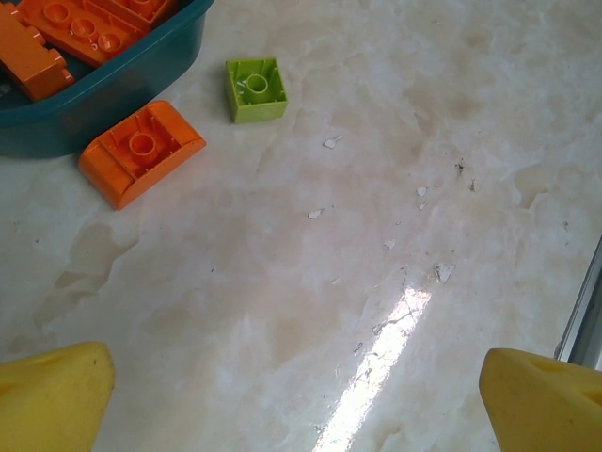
Question: Is the gripper pointing at the orange brick at pixel (142, 152) tightly enough, meaning within 5.1 cm? Return a boolean.
Answer: false

Question: Is the gripper pointing at the small green brick at pixel (256, 89) tightly enough, meaning within 3 cm? Return a boolean.
Answer: false

Question: Is the gripper pointing at the teal tray at pixel (104, 107) tightly enough, meaning within 5 cm? Return a boolean.
Answer: false

Question: How far does the arm still need to advance before the fingertips are even with the small green brick at pixel (256, 89) (cm)?
Answer: Roughly 17.5 cm.

Question: Where does the rail at pixel (588, 312) sit, left or right, with respect to the gripper?
Answer: The answer is right.

Question: What's the distance from my viewpoint to the orange brick at pixel (142, 152) (cm)?
Answer: It's about 19.7 cm away.

